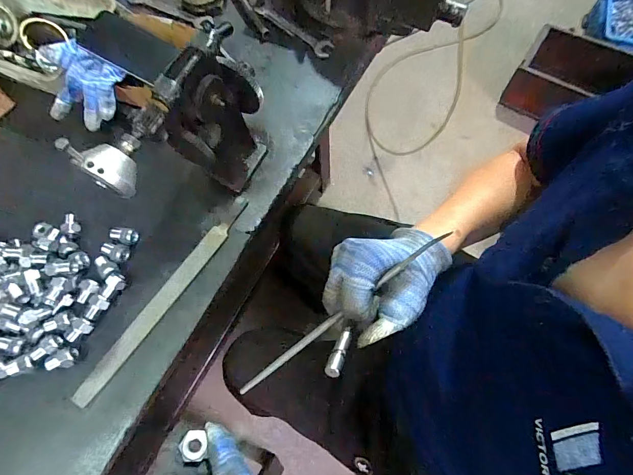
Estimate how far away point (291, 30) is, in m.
0.590
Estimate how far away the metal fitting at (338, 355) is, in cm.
25.9
